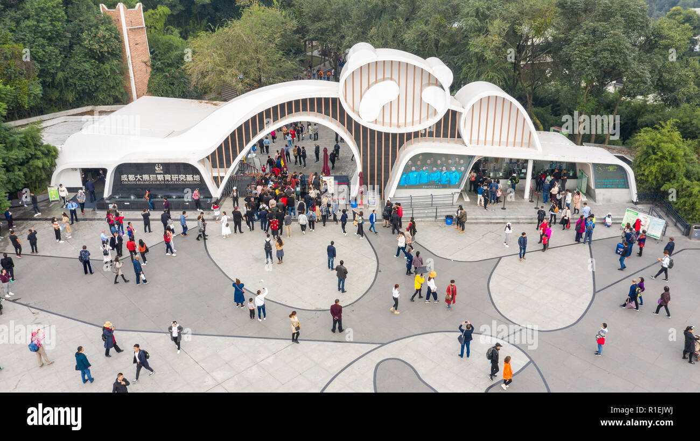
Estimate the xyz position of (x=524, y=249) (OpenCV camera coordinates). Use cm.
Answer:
(684, 113, 2173)

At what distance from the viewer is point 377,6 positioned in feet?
136

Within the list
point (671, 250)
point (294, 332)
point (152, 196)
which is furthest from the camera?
point (152, 196)

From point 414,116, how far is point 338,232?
7.10 m

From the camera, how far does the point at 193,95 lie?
159 ft

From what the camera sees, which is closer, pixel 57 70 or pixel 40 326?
pixel 40 326

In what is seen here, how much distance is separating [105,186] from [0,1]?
63.5 feet

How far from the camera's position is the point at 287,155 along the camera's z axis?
33.2m

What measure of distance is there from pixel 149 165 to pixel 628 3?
27.0m

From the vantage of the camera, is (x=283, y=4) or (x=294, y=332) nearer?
(x=294, y=332)

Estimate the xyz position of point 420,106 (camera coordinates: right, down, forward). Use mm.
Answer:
(3397, -5505, 26766)

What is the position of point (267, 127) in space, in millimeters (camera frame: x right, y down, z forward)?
(-3958, -4448, 26516)

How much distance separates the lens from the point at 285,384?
51.1 feet

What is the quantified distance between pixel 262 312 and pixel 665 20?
29881 millimetres

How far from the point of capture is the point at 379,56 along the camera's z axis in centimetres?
2534

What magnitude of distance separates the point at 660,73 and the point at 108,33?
37.4 meters

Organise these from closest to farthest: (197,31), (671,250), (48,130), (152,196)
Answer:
(671,250), (152,196), (48,130), (197,31)

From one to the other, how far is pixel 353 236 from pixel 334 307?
23.9 ft

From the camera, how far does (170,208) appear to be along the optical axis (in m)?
26.9

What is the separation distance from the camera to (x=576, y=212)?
1019 inches

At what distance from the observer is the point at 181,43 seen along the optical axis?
1892 inches

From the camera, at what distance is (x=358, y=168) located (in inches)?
1082

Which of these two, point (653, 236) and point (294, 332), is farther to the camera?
point (653, 236)
